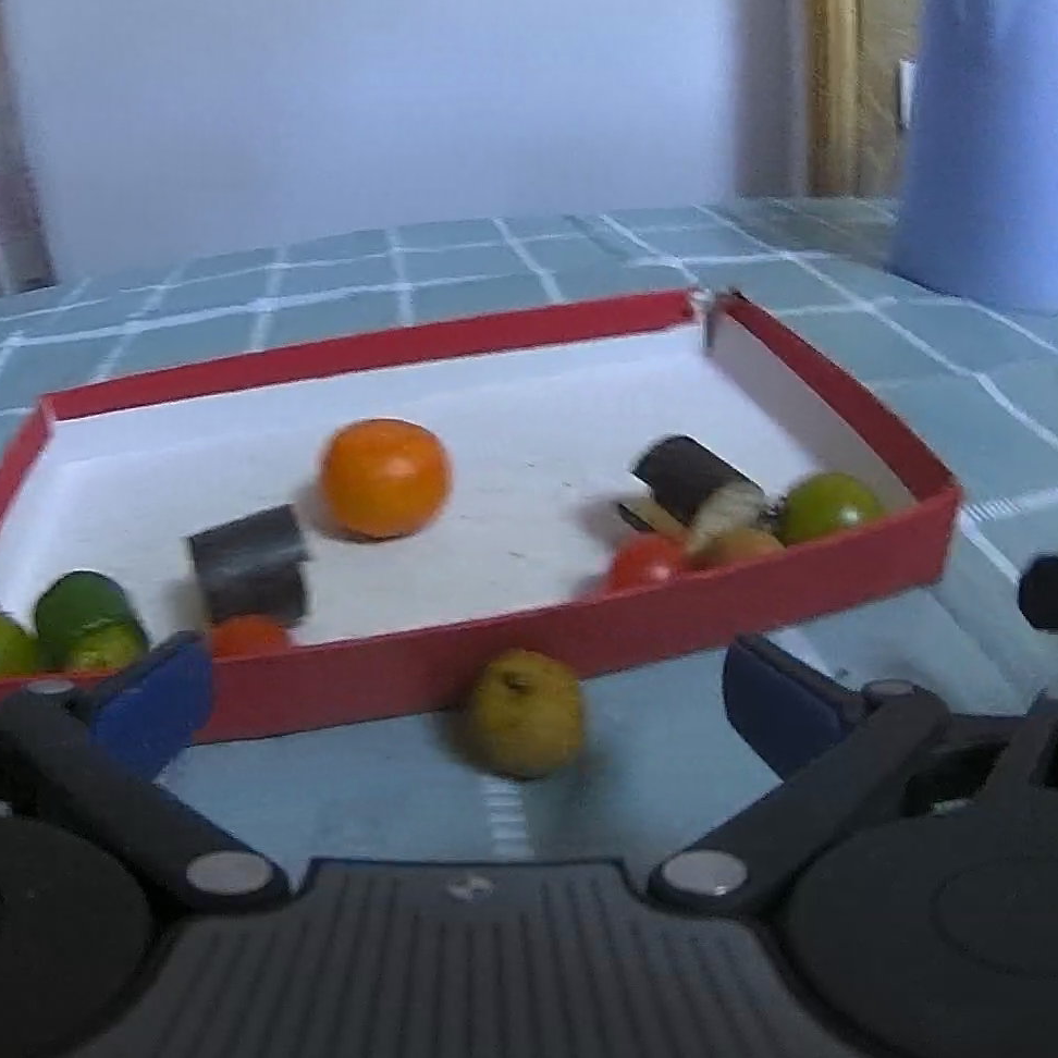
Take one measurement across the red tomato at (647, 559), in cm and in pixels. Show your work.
True size ≈ 2.2 cm
Edge pixels: (609, 567), (686, 552)
Apparent size = √((686 − 609)² + (567 − 552)²) = 78 px
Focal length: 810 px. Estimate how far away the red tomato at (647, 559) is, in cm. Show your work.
Depth = focal length × true size / apparent size = 810 × 2.2 / 78 = 22.8 cm
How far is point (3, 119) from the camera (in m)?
1.111
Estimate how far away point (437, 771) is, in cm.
18.4
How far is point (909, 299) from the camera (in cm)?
45.1
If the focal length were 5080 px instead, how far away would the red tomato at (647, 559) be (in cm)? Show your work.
Depth = focal length × true size / apparent size = 5080 × 2.2 / 78 = 143.3 cm
